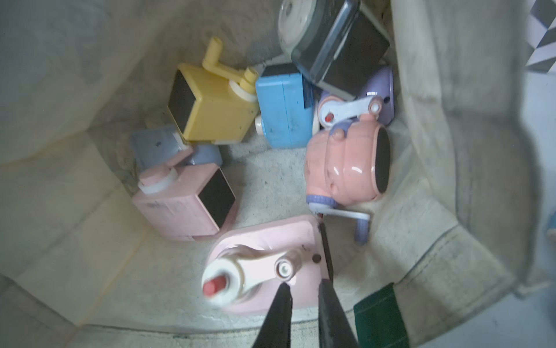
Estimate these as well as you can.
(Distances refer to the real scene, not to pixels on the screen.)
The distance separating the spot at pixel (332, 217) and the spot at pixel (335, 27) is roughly 14.1 cm.
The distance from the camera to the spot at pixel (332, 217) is 18.4 cm.
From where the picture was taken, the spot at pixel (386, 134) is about 16.2 cm away.
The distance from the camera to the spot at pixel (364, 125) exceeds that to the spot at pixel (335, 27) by 2.5 cm.
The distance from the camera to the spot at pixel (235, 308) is 12.0 cm.
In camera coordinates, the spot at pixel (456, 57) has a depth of 6.2 cm.
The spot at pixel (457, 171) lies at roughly 7.9 cm from the camera.
